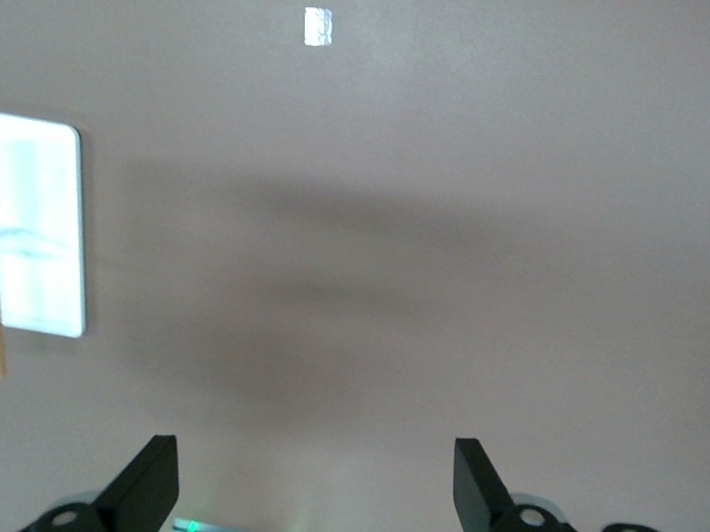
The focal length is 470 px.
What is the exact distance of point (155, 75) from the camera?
0.45m

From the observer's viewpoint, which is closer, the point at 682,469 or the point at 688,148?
the point at 688,148

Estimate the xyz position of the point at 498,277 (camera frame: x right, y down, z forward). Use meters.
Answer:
(0.155, 0.013, 0.509)

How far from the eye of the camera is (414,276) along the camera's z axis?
51.1 centimetres

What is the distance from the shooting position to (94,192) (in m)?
0.49

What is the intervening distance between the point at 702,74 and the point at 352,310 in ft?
1.33

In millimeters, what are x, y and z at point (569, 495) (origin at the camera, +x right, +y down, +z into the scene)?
(276, 295, 601)

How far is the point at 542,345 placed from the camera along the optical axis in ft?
1.75

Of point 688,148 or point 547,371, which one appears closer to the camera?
point 688,148

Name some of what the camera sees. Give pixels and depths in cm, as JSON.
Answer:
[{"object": "white tray", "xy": [35, 223], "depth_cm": 50.0}]

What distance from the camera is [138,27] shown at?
439mm

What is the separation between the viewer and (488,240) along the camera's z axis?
49.6 cm

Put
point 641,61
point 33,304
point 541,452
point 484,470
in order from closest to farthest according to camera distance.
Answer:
point 484,470, point 641,61, point 33,304, point 541,452

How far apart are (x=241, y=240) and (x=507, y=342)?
1.045 ft

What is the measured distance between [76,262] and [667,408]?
0.70 meters

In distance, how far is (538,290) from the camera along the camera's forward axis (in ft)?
1.68

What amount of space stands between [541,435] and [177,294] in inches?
18.37

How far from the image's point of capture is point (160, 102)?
46.1 cm
